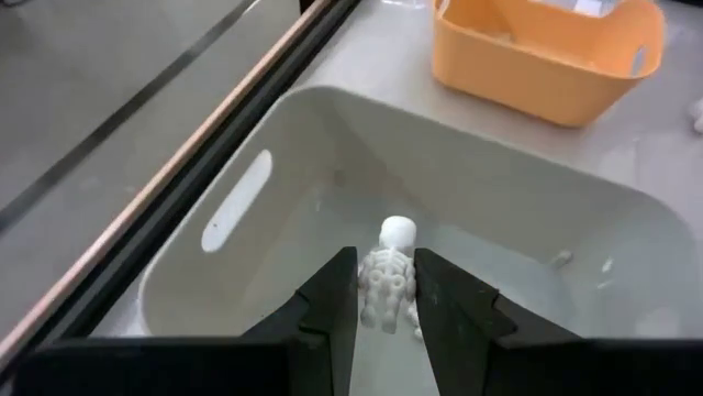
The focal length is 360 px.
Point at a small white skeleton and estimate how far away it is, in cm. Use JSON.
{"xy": [387, 267], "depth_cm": 10.2}
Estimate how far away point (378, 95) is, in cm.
29.2
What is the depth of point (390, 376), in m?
0.183
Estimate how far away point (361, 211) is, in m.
0.230
